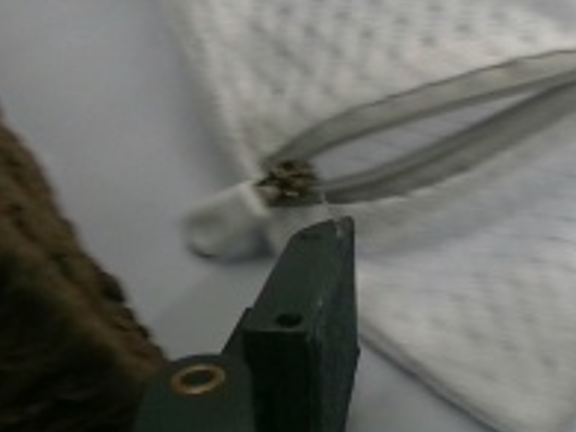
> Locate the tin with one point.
not in view
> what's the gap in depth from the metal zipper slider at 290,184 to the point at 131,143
approx. 2.8 cm
